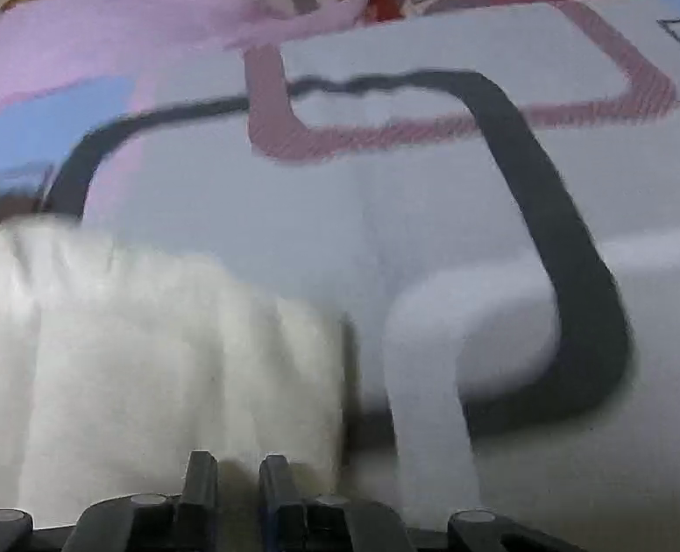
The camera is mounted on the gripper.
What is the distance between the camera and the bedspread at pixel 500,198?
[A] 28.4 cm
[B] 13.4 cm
A

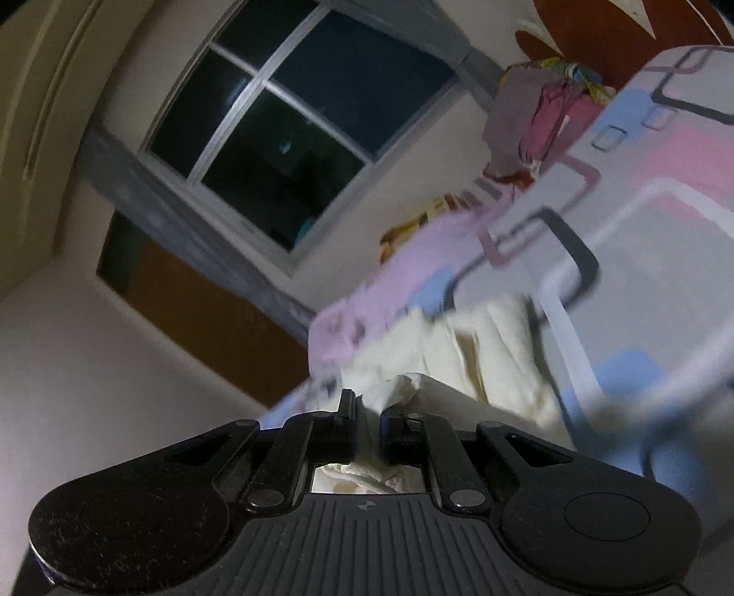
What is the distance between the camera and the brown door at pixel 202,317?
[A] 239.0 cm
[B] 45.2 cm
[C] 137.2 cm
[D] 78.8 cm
A

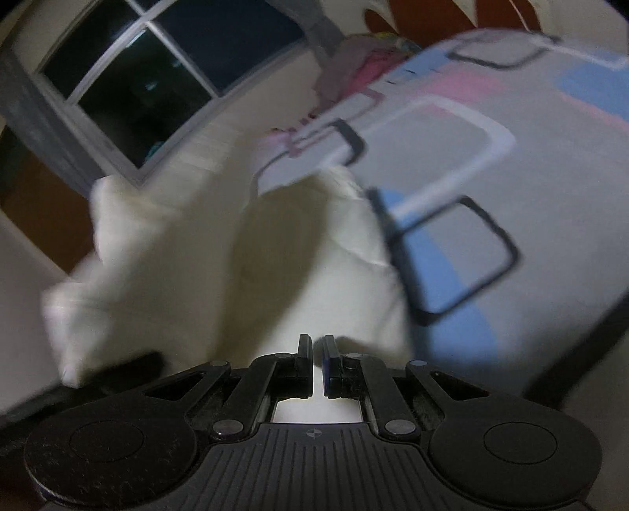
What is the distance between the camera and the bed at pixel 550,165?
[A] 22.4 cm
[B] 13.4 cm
A

